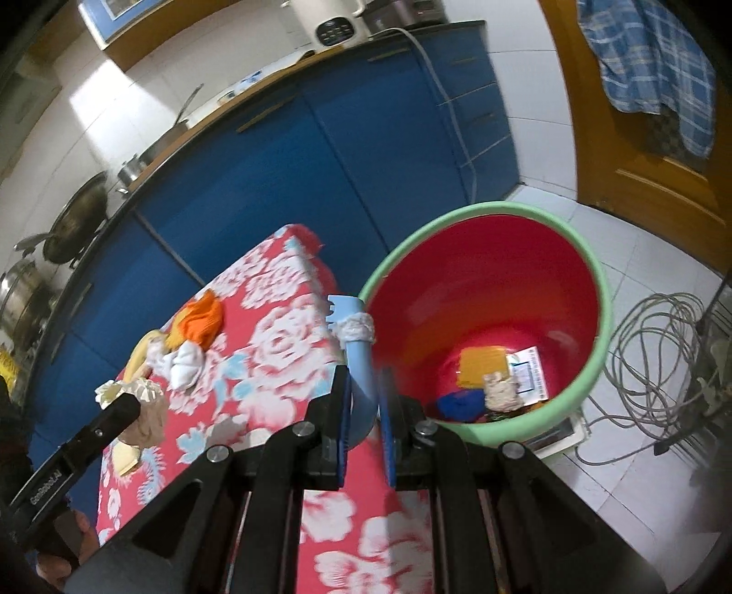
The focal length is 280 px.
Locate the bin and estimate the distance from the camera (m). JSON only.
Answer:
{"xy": [604, 293], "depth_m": 0.158}

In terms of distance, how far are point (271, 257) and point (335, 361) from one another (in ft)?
0.806

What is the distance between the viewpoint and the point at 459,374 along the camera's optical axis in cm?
40.6

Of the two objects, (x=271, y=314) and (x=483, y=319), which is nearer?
(x=271, y=314)

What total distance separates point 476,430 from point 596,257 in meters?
0.174

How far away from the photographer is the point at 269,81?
450 mm

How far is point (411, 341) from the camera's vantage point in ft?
1.199

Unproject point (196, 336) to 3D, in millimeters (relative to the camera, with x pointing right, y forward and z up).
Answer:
(-213, 311, -42)

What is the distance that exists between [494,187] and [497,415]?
3.188 ft

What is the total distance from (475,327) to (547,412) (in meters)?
0.284

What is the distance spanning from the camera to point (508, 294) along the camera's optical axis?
343mm

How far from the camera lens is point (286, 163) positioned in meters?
0.588

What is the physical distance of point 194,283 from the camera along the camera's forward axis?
1.980 feet

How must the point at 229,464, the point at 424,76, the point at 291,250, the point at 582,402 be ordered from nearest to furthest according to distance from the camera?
1. the point at 229,464
2. the point at 582,402
3. the point at 291,250
4. the point at 424,76

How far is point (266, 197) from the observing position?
606 millimetres

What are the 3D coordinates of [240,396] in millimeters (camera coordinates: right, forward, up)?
(-121, 247, -92)

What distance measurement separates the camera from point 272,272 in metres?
0.373

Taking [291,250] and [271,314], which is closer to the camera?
[271,314]
